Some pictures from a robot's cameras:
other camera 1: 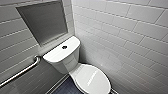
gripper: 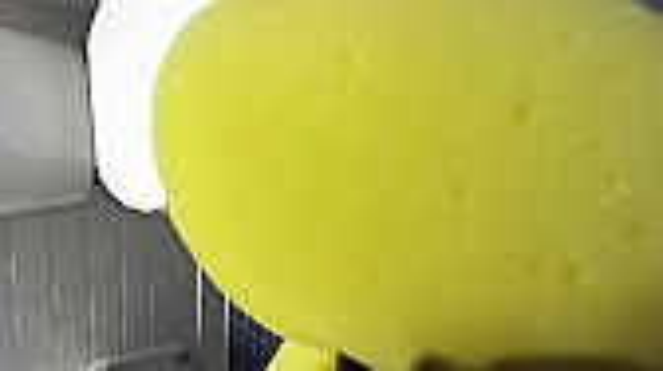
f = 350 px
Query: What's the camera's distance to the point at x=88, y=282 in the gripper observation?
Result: The z-distance from the camera to the point at x=88, y=282 in the gripper observation is 93.1 centimeters.
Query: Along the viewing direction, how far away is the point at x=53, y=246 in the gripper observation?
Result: The point at x=53, y=246 in the gripper observation has a depth from the camera of 86.8 centimeters.
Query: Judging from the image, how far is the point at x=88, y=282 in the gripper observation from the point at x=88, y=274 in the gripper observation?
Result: The straight-line distance between the point at x=88, y=282 in the gripper observation and the point at x=88, y=274 in the gripper observation is 2.2 centimeters.
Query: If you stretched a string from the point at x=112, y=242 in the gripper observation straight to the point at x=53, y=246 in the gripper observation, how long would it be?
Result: A straight line from the point at x=112, y=242 in the gripper observation to the point at x=53, y=246 in the gripper observation would be 13.5 centimeters long.
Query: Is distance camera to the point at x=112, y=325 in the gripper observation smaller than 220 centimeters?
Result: yes
